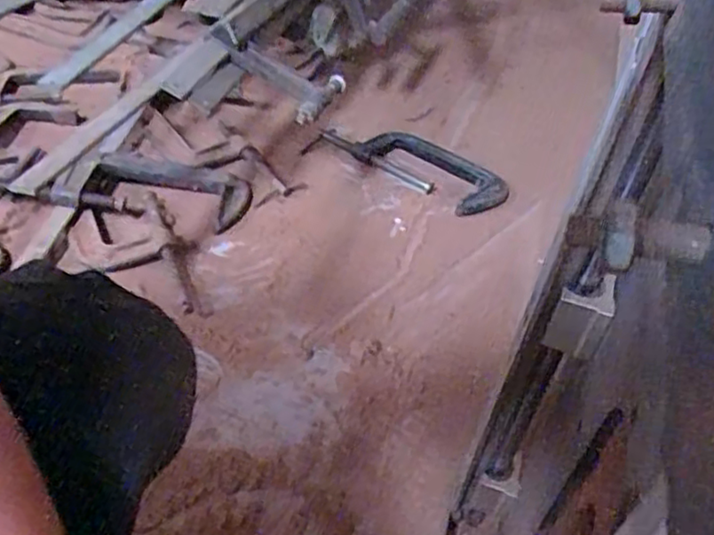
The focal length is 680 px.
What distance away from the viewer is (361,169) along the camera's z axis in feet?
3.353

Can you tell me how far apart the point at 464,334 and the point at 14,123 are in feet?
2.403

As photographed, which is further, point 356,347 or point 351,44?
point 351,44

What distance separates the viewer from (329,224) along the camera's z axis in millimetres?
949

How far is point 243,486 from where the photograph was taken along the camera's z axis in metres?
0.664

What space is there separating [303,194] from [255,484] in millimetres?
448

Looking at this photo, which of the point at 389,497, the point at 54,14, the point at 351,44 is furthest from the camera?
the point at 54,14

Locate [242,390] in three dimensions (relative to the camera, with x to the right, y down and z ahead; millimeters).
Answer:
(-120, 130, 735)

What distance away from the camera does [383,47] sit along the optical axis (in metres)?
1.161

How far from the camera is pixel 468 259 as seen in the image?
2.941 ft

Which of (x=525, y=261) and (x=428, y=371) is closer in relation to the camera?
(x=428, y=371)

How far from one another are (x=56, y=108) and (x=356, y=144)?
46.4 centimetres

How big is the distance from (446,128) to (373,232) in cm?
34.5

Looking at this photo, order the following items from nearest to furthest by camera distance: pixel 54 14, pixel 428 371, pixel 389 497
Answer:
1. pixel 389 497
2. pixel 428 371
3. pixel 54 14

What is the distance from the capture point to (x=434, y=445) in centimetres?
69.7

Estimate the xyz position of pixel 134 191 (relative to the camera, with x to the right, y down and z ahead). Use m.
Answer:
(-0.302, -0.104, 0.944)

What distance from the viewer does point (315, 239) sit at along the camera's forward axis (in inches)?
36.08

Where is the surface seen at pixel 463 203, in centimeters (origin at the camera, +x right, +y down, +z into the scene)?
(15.6, -9.4, 99.2)

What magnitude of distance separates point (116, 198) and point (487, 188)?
51.7cm

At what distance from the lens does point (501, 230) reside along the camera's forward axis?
3.139ft

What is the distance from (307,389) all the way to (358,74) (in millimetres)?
679

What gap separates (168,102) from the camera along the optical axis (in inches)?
41.38
